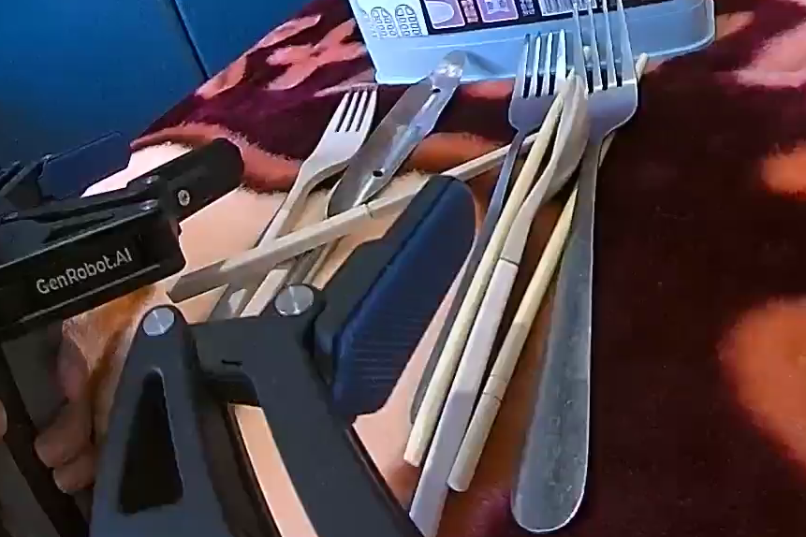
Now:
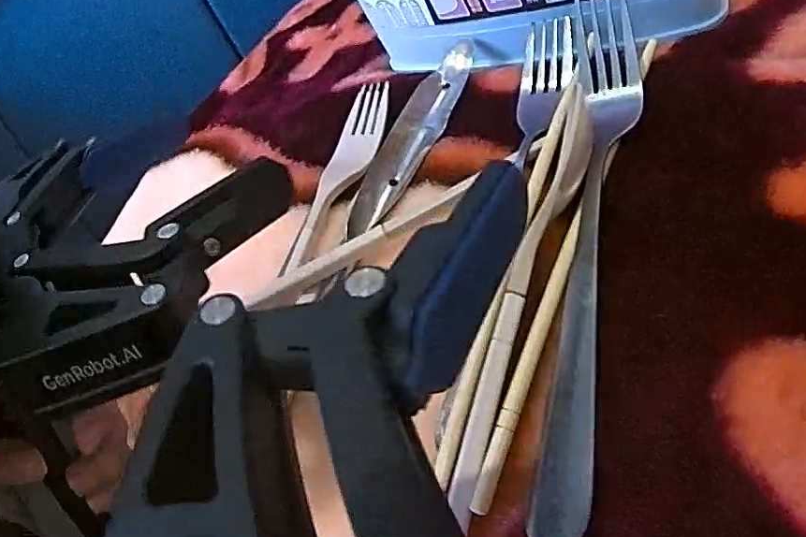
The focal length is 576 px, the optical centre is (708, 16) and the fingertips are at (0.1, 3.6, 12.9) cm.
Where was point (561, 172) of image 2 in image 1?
[558, 156]
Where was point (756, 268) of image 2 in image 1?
[756, 239]
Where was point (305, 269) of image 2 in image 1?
[283, 241]
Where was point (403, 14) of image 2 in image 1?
[398, 22]
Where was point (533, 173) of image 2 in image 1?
[526, 161]
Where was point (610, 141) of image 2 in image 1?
[606, 132]
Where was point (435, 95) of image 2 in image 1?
[425, 98]
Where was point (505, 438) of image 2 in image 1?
[492, 406]
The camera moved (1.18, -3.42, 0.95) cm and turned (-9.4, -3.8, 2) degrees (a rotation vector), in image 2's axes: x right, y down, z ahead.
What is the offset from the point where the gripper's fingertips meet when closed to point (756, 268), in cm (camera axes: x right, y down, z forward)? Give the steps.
Same point in image 1: (756, 239)
Lens distortion: large, but it has little effect on this depth
Without the rotation = (756, 239) rotated by (9.4, 3.8, -2) degrees = (797, 135)
Parallax in y = 135 - 268 = -133 px
Pixels from centre = 135 - 16 = 119 px
Depth = (focal length * move down - pixels from centre * move ahead) / parallax = (576 * (-3.42) - 119 * 0.95) / (-133) = (-1969.92 - 113.05) / (-133) = -2082.97 / (-133) = 15.7 cm
Right of the camera: about 1.4 cm
Down from the camera: about 7.3 cm
Offset = (right, down, depth) - fingertips = (1.4, 7.3, 15.7) - (0.1, 3.6, 12.9) = (1.3, 3.7, 2.8) cm
Between the fingers? no
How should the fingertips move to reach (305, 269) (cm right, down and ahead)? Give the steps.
Same point in image 1: (283, 241)
Lens distortion: too large to triangulate
Depth: about 15.3 cm
Right of the camera: about -14.4 cm
Down from the camera: about 9.0 cm
Offset = (right, down, depth) - fingertips = (-14.4, 9.0, 15.3) - (0.1, 3.6, 12.9) = (-14.5, 5.4, 2.4) cm
Between the fingers? no
